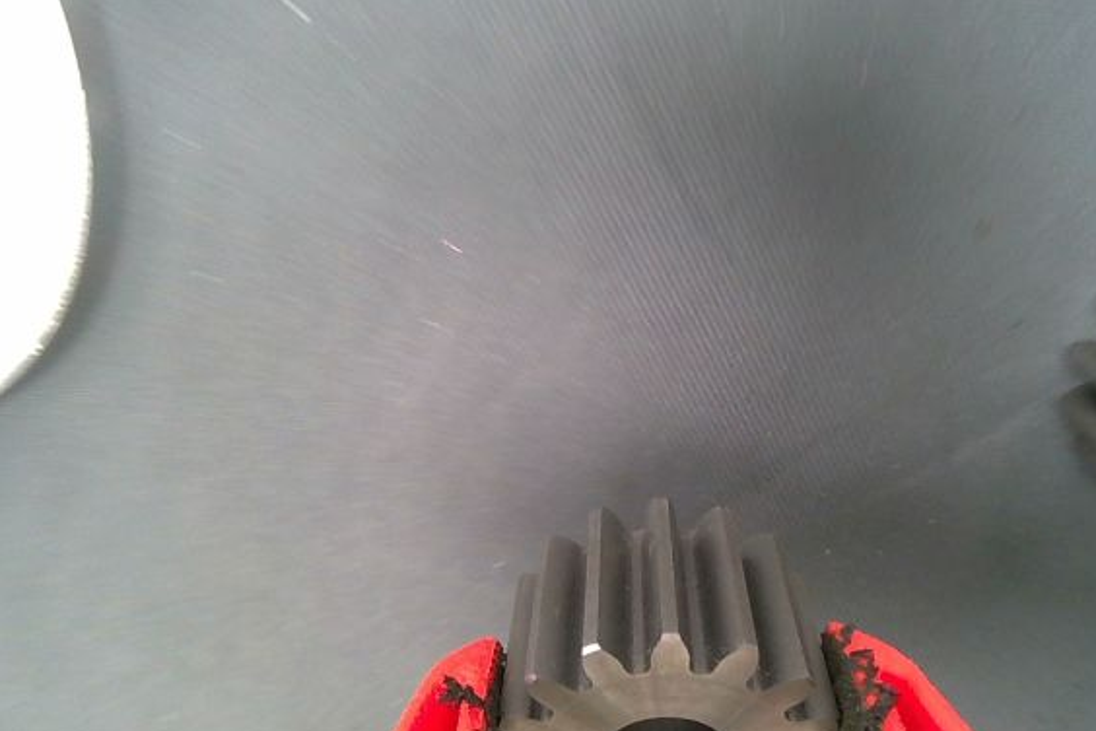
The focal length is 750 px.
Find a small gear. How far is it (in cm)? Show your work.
Position in the image: (663, 704)
Edge pixels: (510, 655), (829, 688)
Apparent size = √((829 - 510)² + (688 - 655)²) = 321 px
Real size ≈ 3.7 cm
Distance = focal length × real size / apparent size = 750 × 3.7 / 321 = 8.6 cm
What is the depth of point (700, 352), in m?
0.13
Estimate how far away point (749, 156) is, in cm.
11.5
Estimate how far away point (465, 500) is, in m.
0.15
